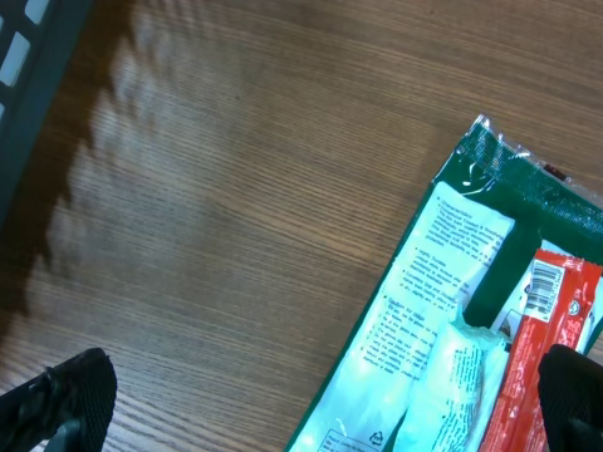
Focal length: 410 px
**Check whether the green pack lies right of the TCP.
A) No
B) Yes**
B

**what's the side-to-side gap from the fingers to the red packet
A) left by 129 mm
B) right by 129 mm**
B

